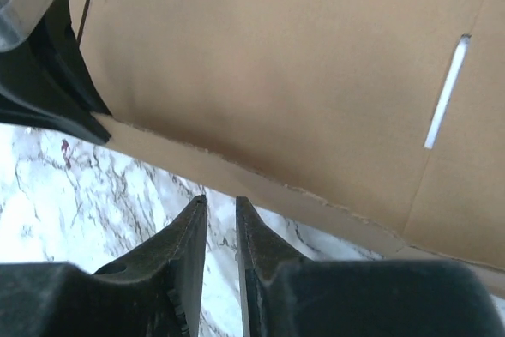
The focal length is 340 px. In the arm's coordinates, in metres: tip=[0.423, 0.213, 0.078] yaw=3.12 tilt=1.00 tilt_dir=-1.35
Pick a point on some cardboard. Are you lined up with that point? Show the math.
Cardboard: at (274, 78)
Spot straight below the gripper: (261, 199)
Error right in the image ~ 0.011 m
Error up in the image ~ 0.074 m
Image right, in the arm's axes = (cos(yaw), sin(yaw)) = (cos(3.12), sin(3.12)) = (-1.000, 0.022)
Image up, in the arm's axes = (-sin(yaw), cos(yaw)) = (-0.022, -1.000)
Move = error right * image right + error up * image up = 0.011 * (-1.000, 0.022) + 0.074 * (-0.022, -1.000) = (-0.013, -0.074) m
Target = tip + move = (0.423, 0.213) + (-0.013, -0.074) = (0.410, 0.139) m
Length of the move = sqrt((-0.013)**2 + (-0.074)**2) = 0.075 m
Lined up (within 0.02 m)? 0.075 >= 0.02, so no
